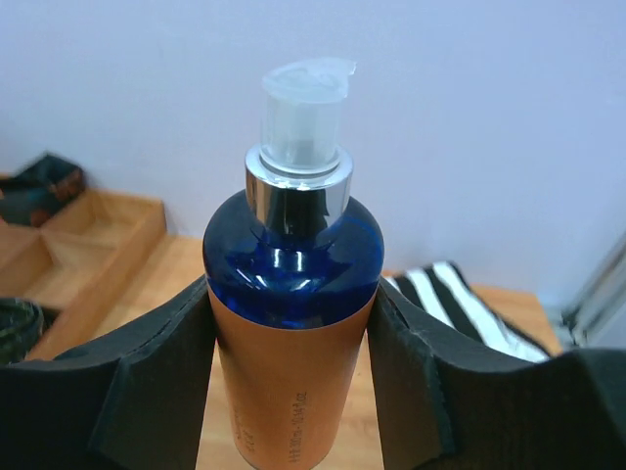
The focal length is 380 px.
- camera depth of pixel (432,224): 428 mm
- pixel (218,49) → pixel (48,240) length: 257 mm
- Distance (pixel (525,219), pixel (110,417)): 440 mm
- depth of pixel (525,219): 410 mm
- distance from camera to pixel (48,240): 385 mm
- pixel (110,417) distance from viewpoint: 63 mm
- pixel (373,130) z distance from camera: 372 mm
